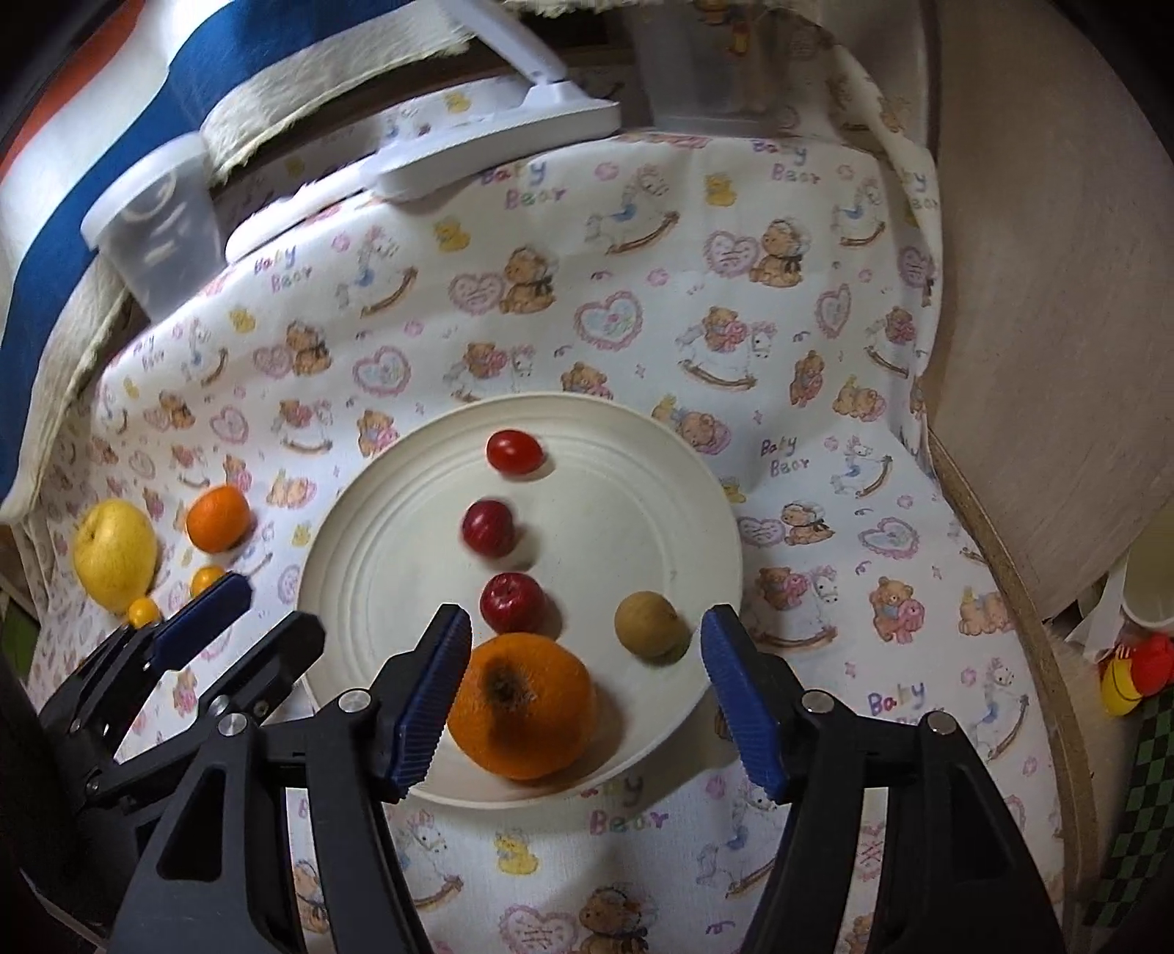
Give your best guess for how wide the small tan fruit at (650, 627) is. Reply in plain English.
I'd say 0.022 m.
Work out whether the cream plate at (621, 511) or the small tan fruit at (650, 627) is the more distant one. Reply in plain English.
The cream plate.
